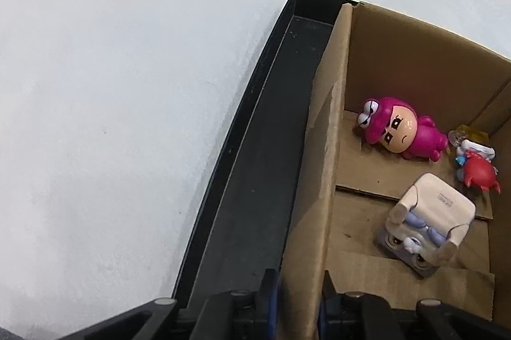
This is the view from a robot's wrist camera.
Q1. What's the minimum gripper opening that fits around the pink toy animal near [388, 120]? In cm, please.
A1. 2.9 cm

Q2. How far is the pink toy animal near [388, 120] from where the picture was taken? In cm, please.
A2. 18.9 cm

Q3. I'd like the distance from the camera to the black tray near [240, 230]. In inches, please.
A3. 7.8 in

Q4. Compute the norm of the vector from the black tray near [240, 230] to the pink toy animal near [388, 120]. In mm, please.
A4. 105 mm

